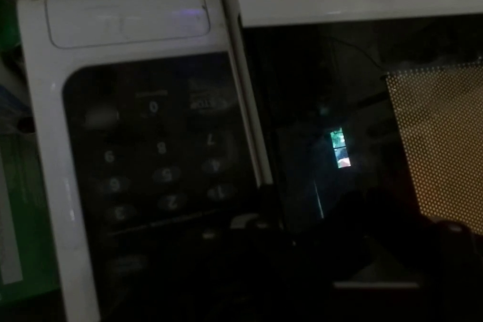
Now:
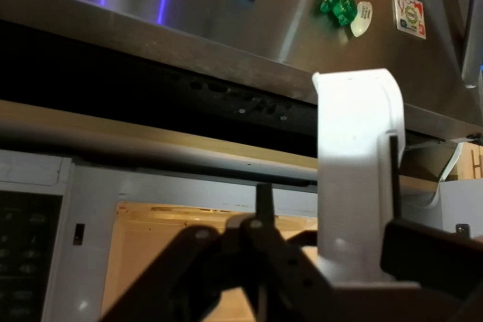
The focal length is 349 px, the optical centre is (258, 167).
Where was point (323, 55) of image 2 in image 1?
out of view
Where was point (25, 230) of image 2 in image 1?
[190, 125]
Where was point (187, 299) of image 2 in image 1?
on the gripper
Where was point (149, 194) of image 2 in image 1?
hidden
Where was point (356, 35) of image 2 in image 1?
out of view
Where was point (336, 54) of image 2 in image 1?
out of view
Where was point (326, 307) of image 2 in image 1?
on the gripper
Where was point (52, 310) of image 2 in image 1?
hidden
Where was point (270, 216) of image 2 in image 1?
on the gripper
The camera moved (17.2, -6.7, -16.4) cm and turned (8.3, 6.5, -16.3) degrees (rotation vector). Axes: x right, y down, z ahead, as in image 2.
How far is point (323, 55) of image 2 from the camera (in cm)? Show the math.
In image 1: out of view, so can't triangulate
Depth by eye ≈ 36.2 cm
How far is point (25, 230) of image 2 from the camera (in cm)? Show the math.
In image 1: (190, 125)
Lens distortion: small
With the camera's turn undone = (190, 125) rotated by (-8.3, -6.5, 16.3) degrees = (157, 151)
Parallax in x = 157 − 25 = 132 px
Pixels from centre = 157 − 258 = -101 px
Depth = (focal length × move right − pixels from centre × move ahead) / parallax = (349 × 17.2 − (-101) × (-16.4)) / 132 = (6002.8 − 1656.4) / 132 = 4346.4 / 132 = 32.9 cm
